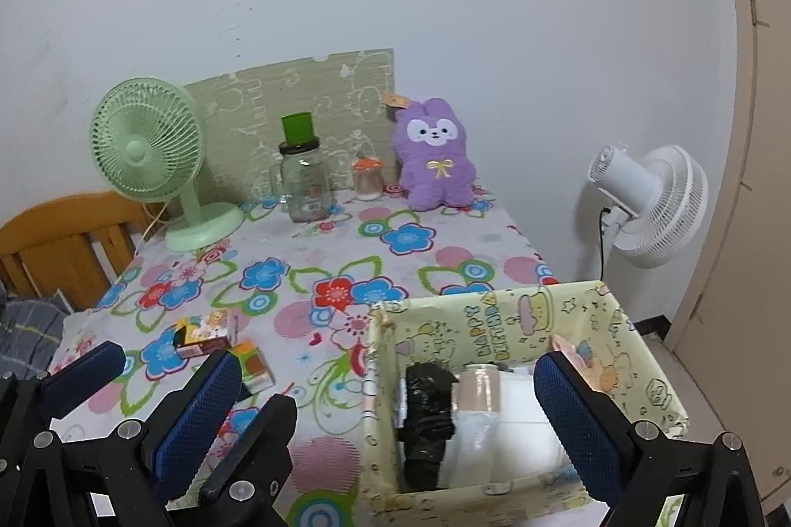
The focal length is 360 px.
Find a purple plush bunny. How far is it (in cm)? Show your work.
Pixel: (429, 137)
Opposite edges: (401, 161), (465, 149)
Size in pixels = sqrt((465 - 401)^2 + (161 - 149)^2) = 65 px
True size: about 11.8 cm
Depth = focal length * true size / size in pixels = 360 * 11.8 / 65 = 65.4 cm
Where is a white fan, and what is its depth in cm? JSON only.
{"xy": [659, 194], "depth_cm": 57.0}
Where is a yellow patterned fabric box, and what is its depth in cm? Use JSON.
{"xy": [512, 327], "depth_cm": 27.3}
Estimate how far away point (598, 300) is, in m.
0.255
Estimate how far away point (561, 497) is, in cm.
15.2
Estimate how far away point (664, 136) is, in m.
0.709
